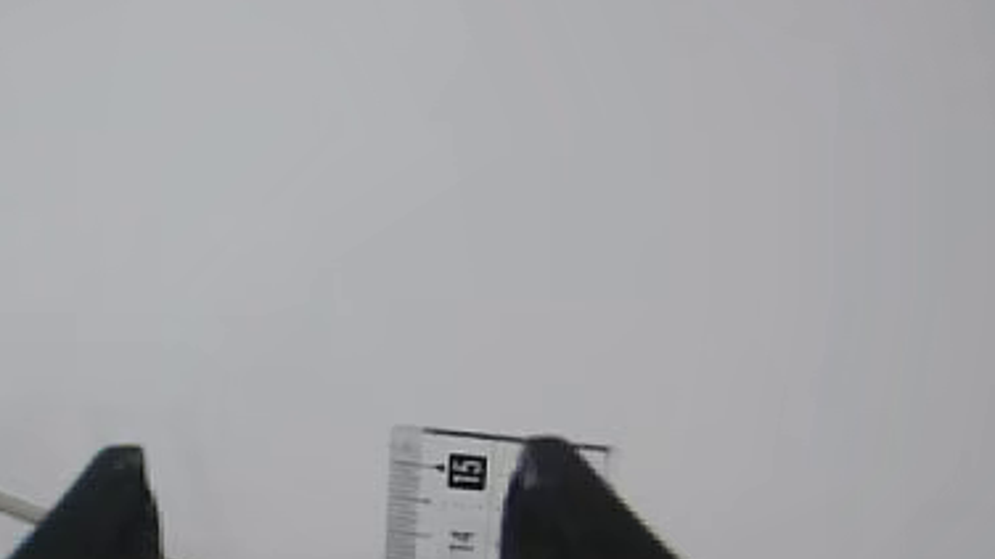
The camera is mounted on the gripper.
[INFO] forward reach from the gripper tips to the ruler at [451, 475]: 4 cm
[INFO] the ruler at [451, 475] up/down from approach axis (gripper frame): 3 cm down
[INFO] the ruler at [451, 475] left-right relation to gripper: Right
